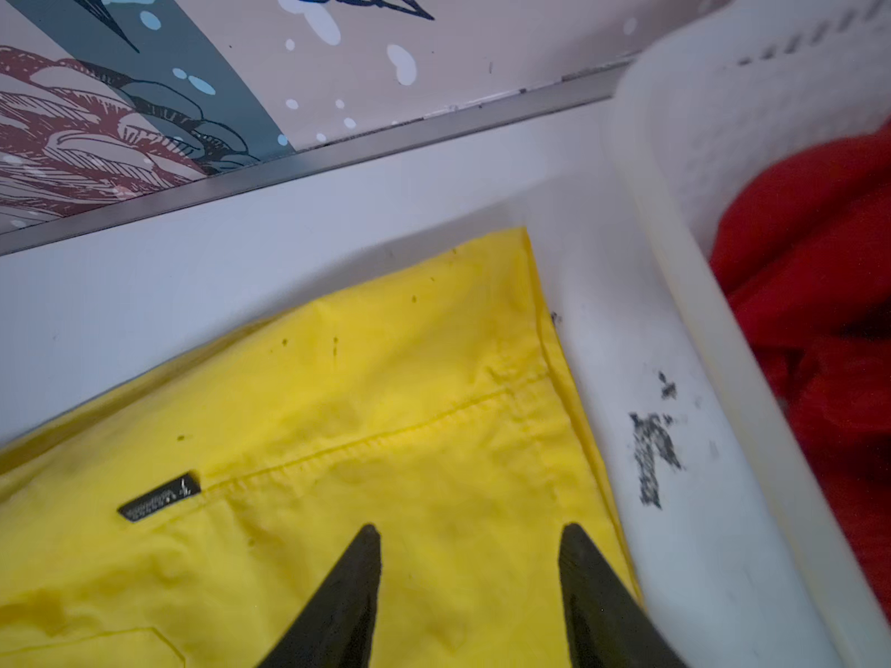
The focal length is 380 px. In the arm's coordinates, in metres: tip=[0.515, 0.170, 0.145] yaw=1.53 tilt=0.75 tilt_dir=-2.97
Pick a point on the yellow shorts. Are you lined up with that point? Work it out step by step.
Yellow shorts: at (342, 416)
Going straight down, the gripper lands at: (508, 485)
Error right in the image ≈ -0.096 m
Error up in the image ≈ 0.035 m
Image right, in the arm's axes = (cos(yaw), sin(yaw)) = (cos(1.53), sin(1.53)) = (0.041, 0.999)
Image up, in the arm's axes = (-sin(yaw), cos(yaw)) = (-0.999, 0.041)
Move = error right * image right + error up * image up = -0.096 * (0.041, 0.999) + 0.035 * (-0.999, 0.041) = (-0.039, -0.094) m
New position = tip + move = (0.515, 0.170) + (-0.039, -0.094) = (0.476, 0.076) m
Length of the move = sqrt((-0.039)^2 + (-0.094)^2) = 0.102 m
Lined up (within 0.02 m)? 0.102 >= 0.02, so no
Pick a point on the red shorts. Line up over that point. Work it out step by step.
Red shorts: at (877, 324)
Going straight down, the gripper lands at: (508, 485)
Error right in the image ≈ 0.141 m
Error up in the image ≈ 0.061 m
Image right, in the arm's axes = (cos(yaw), sin(yaw)) = (cos(1.53), sin(1.53)) = (0.041, 0.999)
Image up, in the arm's axes = (-sin(yaw), cos(yaw)) = (-0.999, 0.041)
Move = error right * image right + error up * image up = 0.141 * (0.041, 0.999) + 0.061 * (-0.999, 0.041) = (-0.055, 0.143) m
New position = tip + move = (0.515, 0.170) + (-0.055, 0.143) = (0.460, 0.313) m
Length of the move = sqrt((-0.055)^2 + 0.143^2) = 0.153 m
Already lined up (within 0.02 m)? 0.153 >= 0.02, so no
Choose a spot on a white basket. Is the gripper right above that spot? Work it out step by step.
White basket: at (685, 241)
Going straight down, the gripper lands at: (508, 485)
Error right in the image ≈ 0.070 m
Error up in the image ≈ 0.083 m
Image right, in the arm's axes = (cos(yaw), sin(yaw)) = (cos(1.53), sin(1.53)) = (0.041, 0.999)
Image up, in the arm's axes = (-sin(yaw), cos(yaw)) = (-0.999, 0.041)
Move = error right * image right + error up * image up = 0.070 * (0.041, 0.999) + 0.083 * (-0.999, 0.041) = (-0.080, 0.073) m
New position = tip + move = (0.515, 0.170) + (-0.080, 0.073) = (0.435, 0.243) m
Length of the move = sqrt((-0.080)^2 + 0.073^2) = 0.108 m
Lined up (within 0.02 m)? 0.108 >= 0.02, so no
